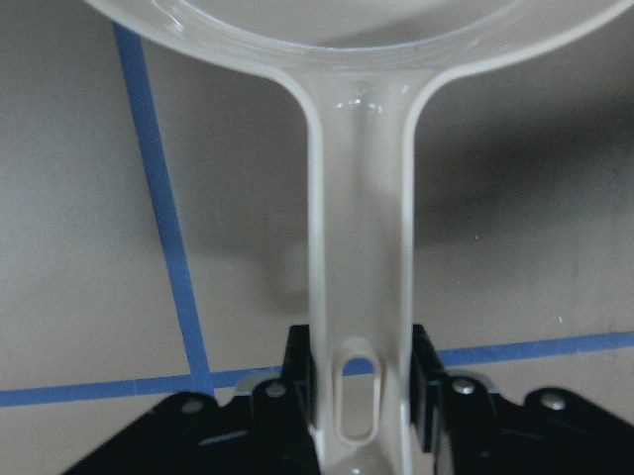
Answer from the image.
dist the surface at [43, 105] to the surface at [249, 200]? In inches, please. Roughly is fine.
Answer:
4
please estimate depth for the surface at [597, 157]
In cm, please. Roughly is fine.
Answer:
20
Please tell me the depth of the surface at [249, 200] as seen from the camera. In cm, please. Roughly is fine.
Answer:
21
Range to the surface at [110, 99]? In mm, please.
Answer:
192
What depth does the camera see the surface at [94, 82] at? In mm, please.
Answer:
189
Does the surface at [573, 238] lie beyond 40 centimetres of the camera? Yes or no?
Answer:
No.
